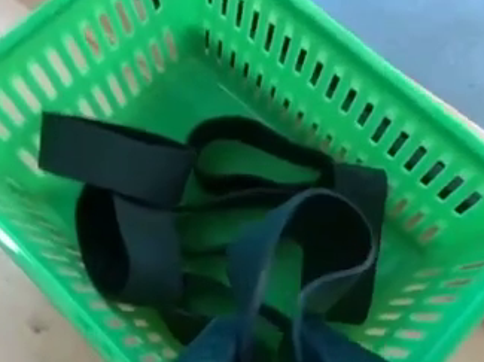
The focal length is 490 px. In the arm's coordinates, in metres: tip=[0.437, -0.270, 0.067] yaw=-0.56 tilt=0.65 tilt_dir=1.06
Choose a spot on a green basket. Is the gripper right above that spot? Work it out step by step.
Green basket: pixel (155, 57)
Spot straight below the gripper: (263, 358)
Gap right in the picture ≈ -0.039 m
Gap up in the picture ≈ 0.110 m
Picture right, in the arm's axes = (cos(yaw), sin(yaw)) = (cos(-0.56), sin(-0.56)) = (0.847, -0.531)
Picture up, in the arm's axes = (-sin(yaw), cos(yaw)) = (0.531, 0.847)
Move = gap right · picture right + gap up · picture up = -0.039 · (0.847, -0.531) + 0.110 · (0.531, 0.847) = (0.025, 0.114) m
Goal = tip + move = (0.437, -0.270) + (0.025, 0.114) = (0.462, -0.156) m
Length of the move = √(0.025² + 0.114²) = 0.117 m
Lined up (within 0.02 m)? 0.117 ≥ 0.02, so no
